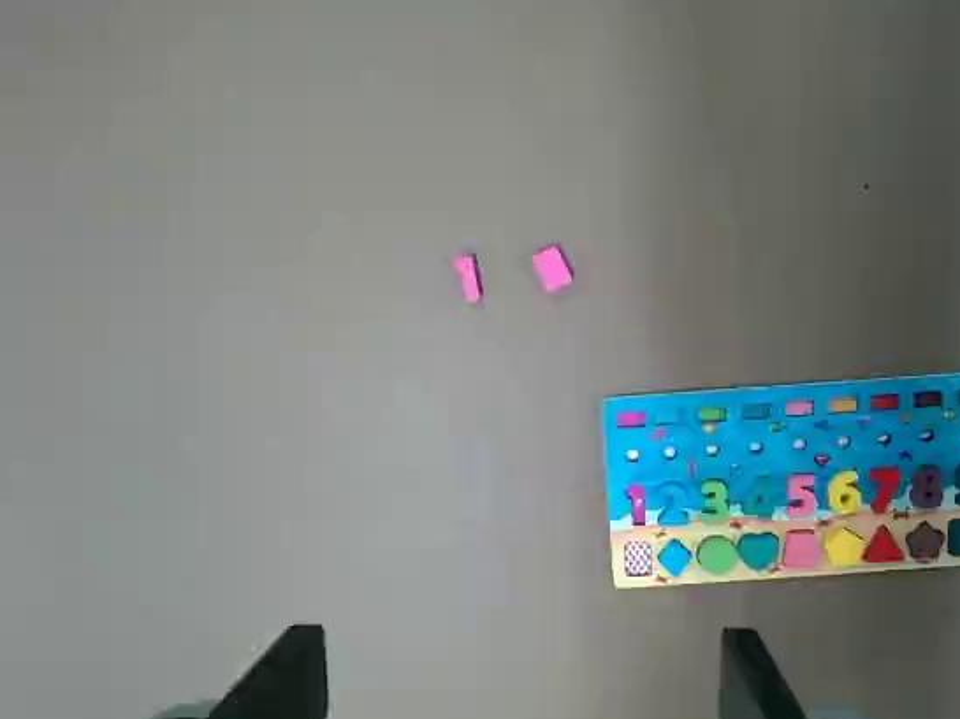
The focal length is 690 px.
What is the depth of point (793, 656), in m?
0.64
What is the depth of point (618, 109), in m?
0.55
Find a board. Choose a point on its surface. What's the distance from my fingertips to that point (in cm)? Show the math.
Where the fingertips would meet: at (527, 638), depth: about 15.6 cm
Board: at (860, 477), depth: about 60.6 cm
Ahead = object depth - fingertip depth = 60.6 - 15.6 = 45.0 cm
Right of the fingertips: about 27.3 cm
Down from the fingertips: about 0.3 cm
Straight-line distance = sqrt(ahead^2 + right^2 + down^2) = sqrt(45.0^2 + 27.3^2 + 0.3^2) = 52.6 cm
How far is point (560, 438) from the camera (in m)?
0.61
